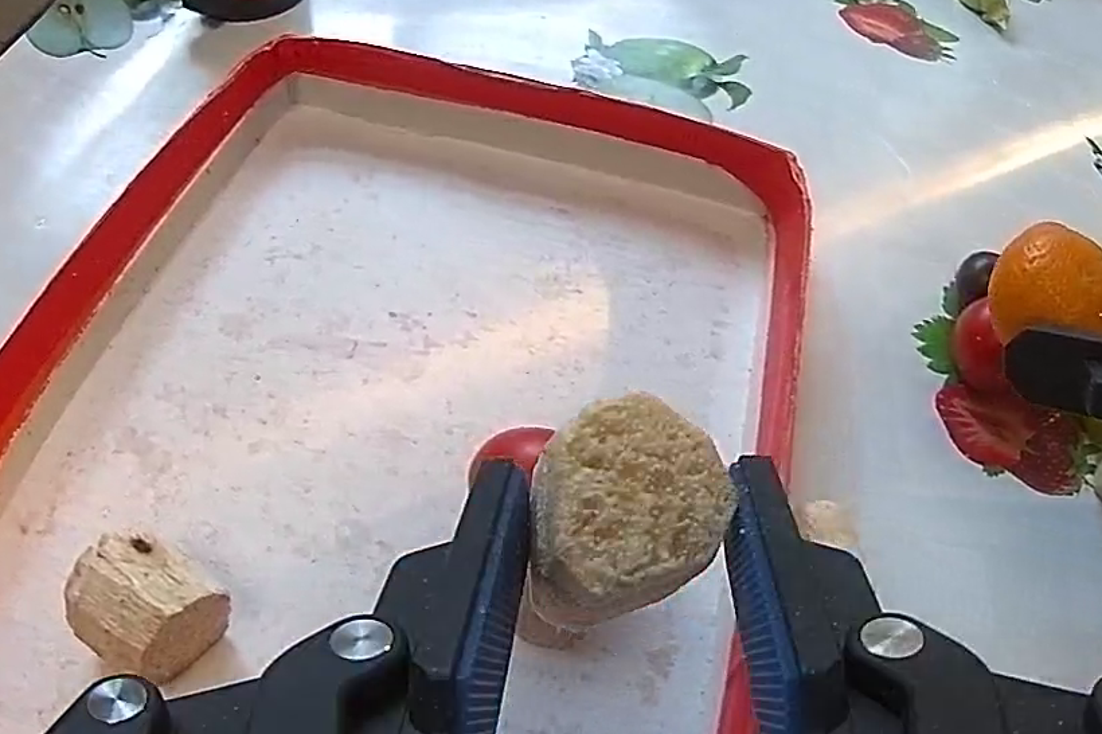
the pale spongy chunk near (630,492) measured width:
3 centimetres.
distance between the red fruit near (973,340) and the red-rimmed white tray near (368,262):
20 centimetres.
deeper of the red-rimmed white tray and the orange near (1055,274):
The red-rimmed white tray.
